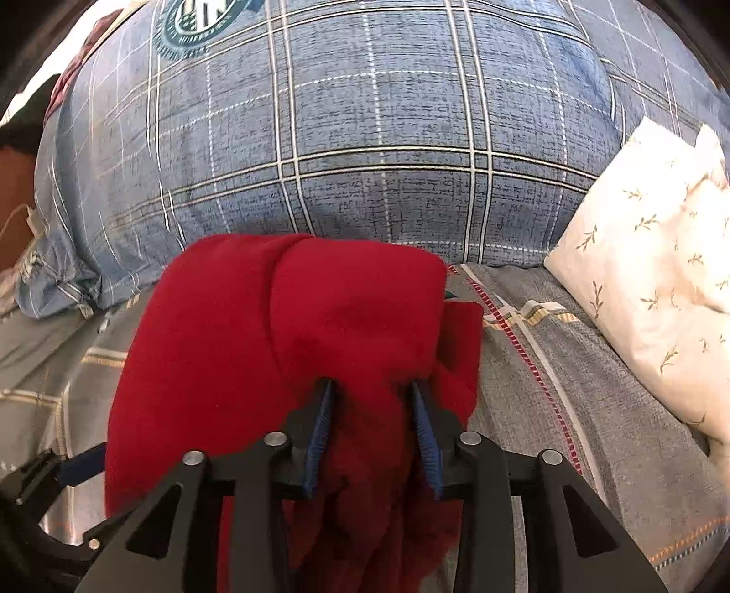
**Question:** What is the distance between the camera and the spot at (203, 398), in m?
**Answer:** 0.113 m

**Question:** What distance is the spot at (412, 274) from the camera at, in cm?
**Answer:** 13.5 cm

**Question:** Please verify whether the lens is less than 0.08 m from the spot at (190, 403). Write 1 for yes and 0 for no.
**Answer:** 0

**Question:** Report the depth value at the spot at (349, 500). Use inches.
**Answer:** 3.3 in

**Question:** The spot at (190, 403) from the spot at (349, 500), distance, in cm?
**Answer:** 8.8 cm

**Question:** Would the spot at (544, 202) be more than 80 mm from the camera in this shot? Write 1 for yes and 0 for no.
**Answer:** 1

